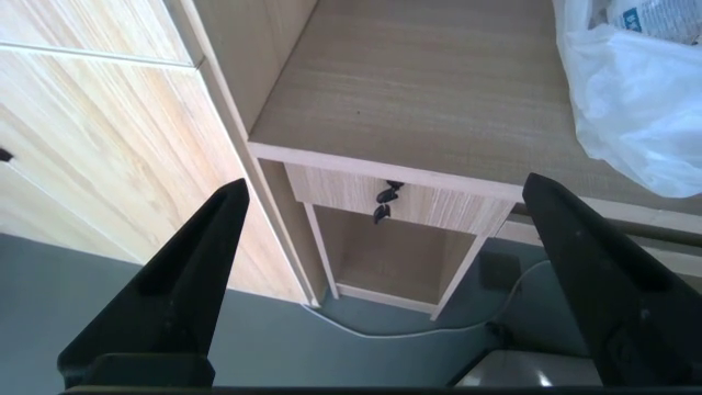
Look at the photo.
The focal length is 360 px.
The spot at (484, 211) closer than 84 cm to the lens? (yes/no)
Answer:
yes
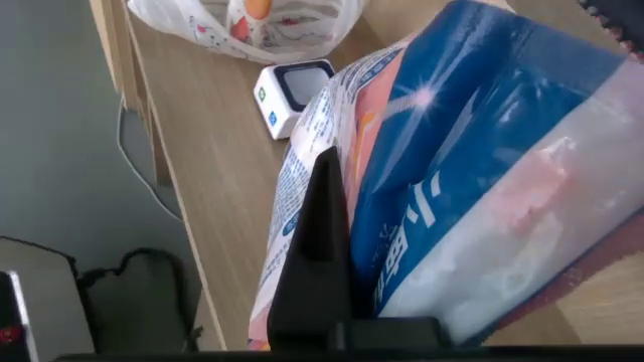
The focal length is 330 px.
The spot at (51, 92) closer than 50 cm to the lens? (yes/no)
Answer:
no
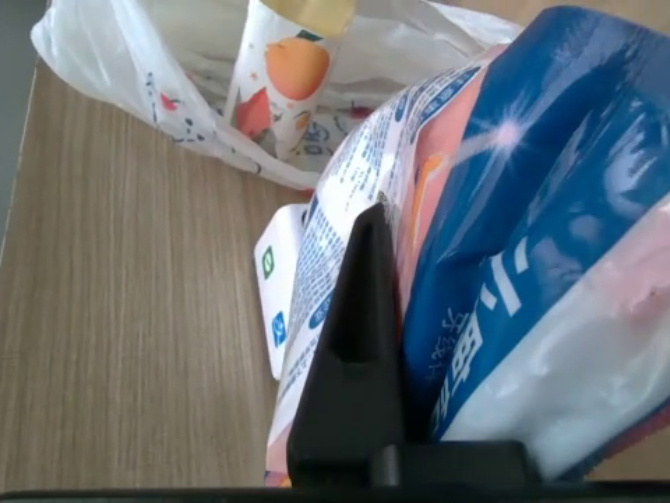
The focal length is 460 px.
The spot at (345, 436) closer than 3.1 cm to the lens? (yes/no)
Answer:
no
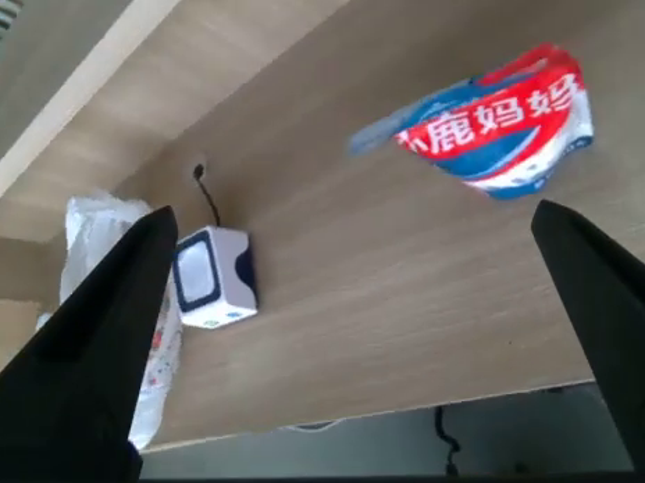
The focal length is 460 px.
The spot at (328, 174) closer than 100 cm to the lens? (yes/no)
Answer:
yes
